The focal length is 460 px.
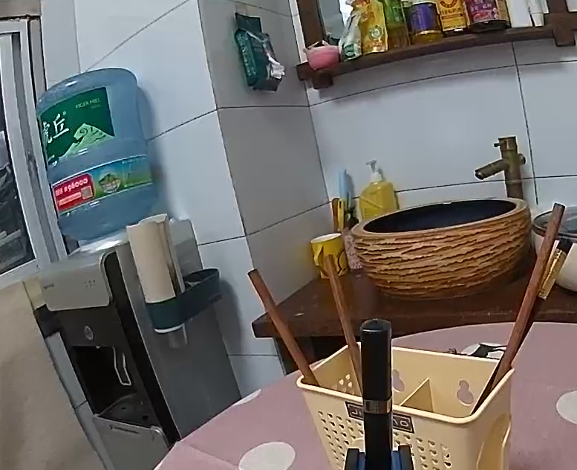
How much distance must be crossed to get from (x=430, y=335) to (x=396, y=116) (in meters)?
0.716

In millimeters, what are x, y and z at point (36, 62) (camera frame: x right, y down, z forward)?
(-750, -541, 1130)

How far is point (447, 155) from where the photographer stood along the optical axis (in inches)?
45.67

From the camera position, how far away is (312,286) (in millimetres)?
1176

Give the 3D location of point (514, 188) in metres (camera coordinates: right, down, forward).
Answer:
(0.534, -0.133, 1.011)

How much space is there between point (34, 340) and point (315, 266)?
794 millimetres

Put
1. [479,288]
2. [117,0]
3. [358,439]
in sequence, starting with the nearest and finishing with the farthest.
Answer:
[358,439], [479,288], [117,0]

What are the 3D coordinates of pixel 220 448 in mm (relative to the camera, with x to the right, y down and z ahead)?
(-95, 263, 531)

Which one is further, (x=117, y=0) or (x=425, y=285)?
(x=117, y=0)

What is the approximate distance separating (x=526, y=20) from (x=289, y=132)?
67.6 cm

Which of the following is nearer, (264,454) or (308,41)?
(264,454)

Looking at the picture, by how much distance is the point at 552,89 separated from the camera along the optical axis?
973 millimetres

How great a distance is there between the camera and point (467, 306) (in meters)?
0.772

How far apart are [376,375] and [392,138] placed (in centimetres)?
120.2

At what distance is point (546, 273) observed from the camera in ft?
0.803

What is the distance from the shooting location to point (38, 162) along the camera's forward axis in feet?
3.789

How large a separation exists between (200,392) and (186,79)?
0.755 m

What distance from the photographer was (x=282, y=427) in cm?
54.2

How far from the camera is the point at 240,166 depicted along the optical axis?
3.488 ft

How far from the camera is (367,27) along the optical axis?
43.54 inches

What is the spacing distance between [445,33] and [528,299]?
971 mm

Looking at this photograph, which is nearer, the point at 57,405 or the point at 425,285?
the point at 425,285

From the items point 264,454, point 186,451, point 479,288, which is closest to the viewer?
point 264,454
